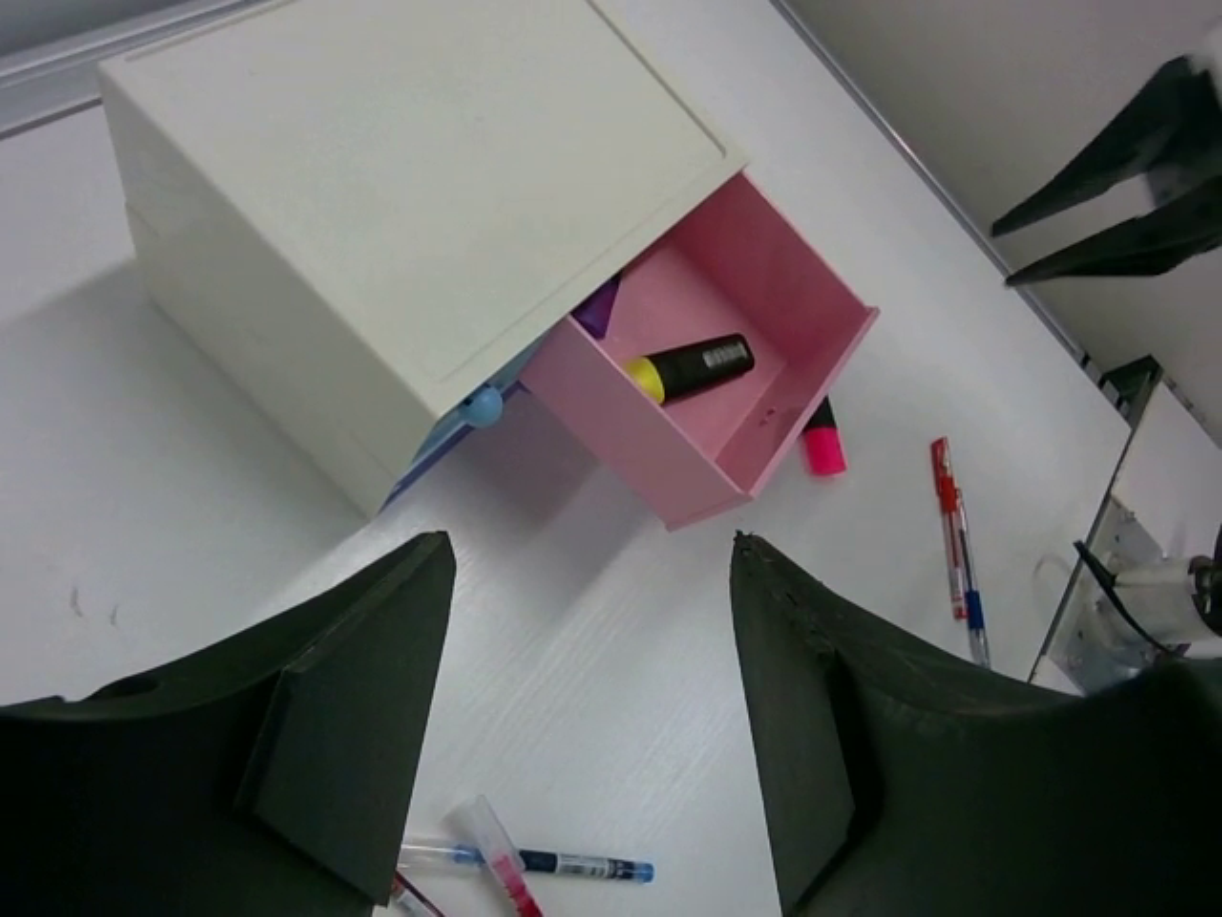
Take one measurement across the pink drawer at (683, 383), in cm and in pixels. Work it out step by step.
Actual size ~ 16.2 cm
Edge pixels: (603, 462), (815, 255)
Apparent size = sqrt((815 - 603)**2 + (462 - 255)**2) = 296 px
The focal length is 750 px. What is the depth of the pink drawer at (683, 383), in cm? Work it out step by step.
Distance = focal length * actual size / apparent size = 750 * 16.2 / 296 = 41.0 cm
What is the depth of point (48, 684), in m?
0.323
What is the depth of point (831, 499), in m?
0.553
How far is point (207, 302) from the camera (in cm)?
33.9
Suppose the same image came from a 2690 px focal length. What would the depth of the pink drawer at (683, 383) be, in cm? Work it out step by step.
Distance = focal length * actual size / apparent size = 2690 * 16.2 / 296 = 147.2 cm
